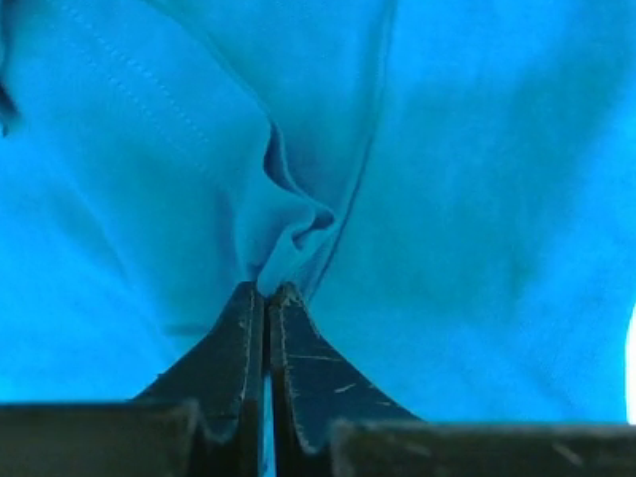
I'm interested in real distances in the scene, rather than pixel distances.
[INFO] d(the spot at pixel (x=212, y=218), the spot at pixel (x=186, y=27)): 0.047 metres
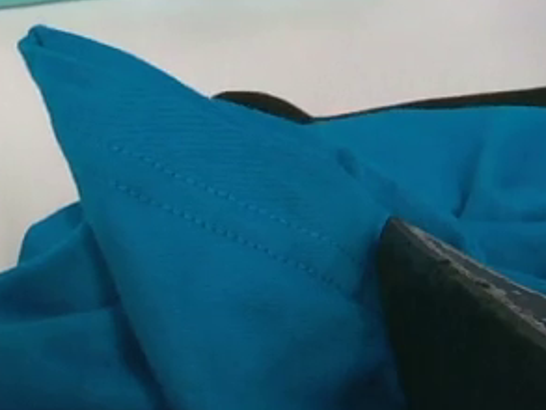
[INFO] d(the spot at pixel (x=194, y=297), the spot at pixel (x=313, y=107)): 0.186 metres
